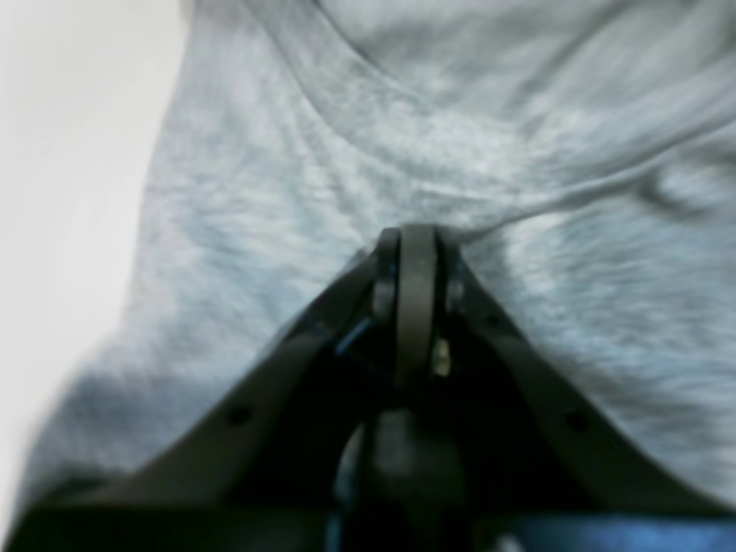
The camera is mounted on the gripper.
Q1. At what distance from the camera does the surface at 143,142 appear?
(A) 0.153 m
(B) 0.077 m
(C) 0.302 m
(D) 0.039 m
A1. A

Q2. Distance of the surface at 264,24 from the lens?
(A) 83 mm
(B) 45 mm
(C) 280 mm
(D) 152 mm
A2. D

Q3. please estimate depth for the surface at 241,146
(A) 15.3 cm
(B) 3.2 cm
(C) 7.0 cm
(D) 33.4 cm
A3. A

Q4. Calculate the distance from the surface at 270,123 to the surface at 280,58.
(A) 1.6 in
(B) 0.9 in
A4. B

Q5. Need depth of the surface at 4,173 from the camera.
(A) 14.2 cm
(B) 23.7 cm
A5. A

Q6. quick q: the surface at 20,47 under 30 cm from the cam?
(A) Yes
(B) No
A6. A

